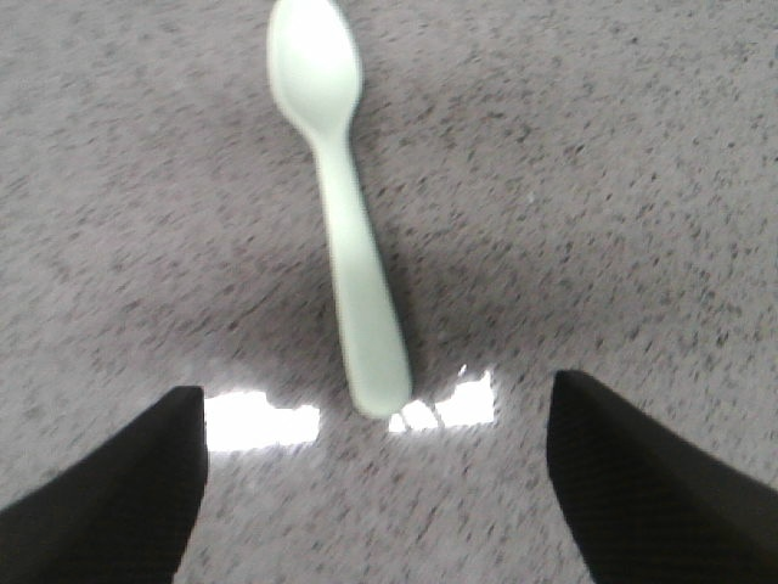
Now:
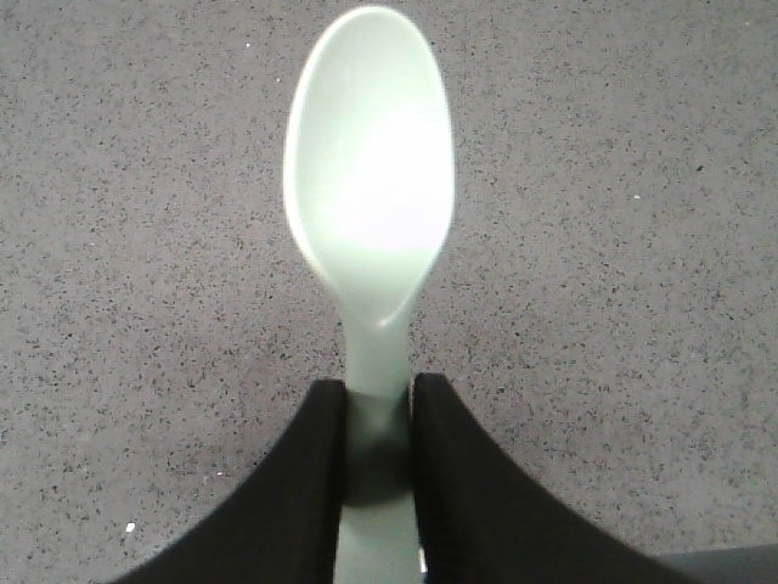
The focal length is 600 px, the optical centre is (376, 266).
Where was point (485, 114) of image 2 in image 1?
out of view
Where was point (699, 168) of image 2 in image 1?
out of view
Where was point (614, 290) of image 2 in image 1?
[719, 340]
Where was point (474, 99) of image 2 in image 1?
out of view
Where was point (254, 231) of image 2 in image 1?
[90, 246]
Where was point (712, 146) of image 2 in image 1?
out of view
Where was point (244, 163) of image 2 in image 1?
[64, 111]
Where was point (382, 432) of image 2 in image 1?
moved
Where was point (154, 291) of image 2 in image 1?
out of view
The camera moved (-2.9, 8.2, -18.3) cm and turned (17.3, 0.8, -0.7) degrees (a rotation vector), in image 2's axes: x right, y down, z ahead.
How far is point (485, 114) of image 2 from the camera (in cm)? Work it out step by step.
Match in image 1: out of view, so can't triangulate
Depth ≈ 44.0 cm
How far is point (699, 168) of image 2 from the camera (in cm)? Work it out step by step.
Match in image 1: out of view, so can't triangulate
Depth ≈ 43.1 cm
